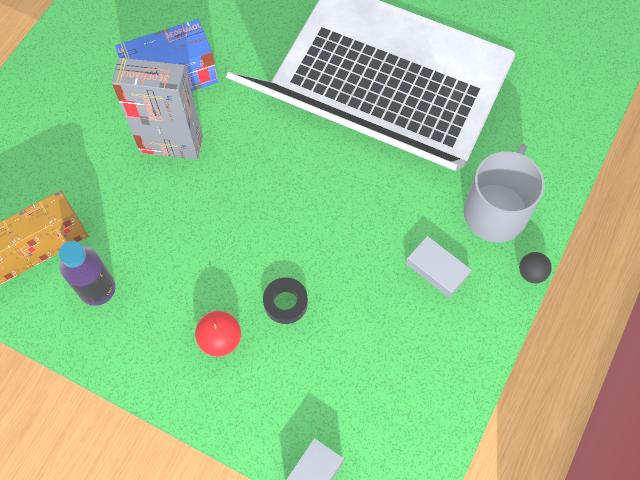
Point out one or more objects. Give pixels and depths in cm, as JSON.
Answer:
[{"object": "bottle", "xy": [86, 273], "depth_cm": 105.7}, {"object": "ball", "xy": [535, 267], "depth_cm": 112.3}]

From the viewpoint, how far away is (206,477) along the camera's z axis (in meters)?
1.772

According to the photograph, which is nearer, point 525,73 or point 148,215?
point 148,215

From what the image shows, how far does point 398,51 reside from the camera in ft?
4.238

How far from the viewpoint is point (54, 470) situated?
5.835 ft

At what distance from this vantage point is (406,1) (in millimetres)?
1343

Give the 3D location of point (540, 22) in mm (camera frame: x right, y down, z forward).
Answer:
(347, -342, 1327)

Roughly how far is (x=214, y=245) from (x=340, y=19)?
1.368ft

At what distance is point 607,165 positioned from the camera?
2.058m

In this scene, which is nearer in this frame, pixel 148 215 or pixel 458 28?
pixel 148 215

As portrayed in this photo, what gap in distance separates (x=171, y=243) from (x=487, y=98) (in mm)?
512

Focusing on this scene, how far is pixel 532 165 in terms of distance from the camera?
1123 millimetres

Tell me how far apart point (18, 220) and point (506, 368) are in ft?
2.197

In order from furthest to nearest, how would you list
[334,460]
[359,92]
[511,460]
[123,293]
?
[511,460] > [359,92] > [123,293] > [334,460]

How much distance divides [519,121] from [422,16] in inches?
9.02

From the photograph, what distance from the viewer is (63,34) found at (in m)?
1.320

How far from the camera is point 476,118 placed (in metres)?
1.245

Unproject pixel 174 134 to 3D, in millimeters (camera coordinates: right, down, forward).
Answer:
(-202, -146, 1171)
